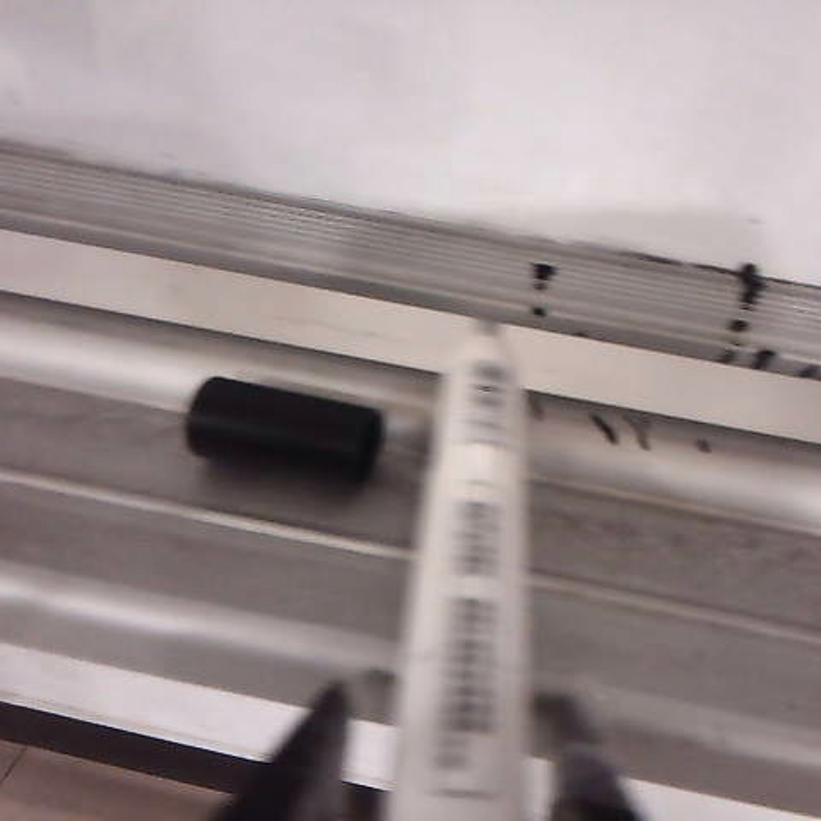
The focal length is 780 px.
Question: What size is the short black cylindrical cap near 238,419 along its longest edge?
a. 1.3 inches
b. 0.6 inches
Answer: a. 1.3 inches

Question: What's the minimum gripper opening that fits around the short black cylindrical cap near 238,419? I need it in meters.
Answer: 0.013 meters

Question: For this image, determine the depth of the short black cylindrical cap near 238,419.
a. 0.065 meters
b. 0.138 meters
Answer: b. 0.138 meters

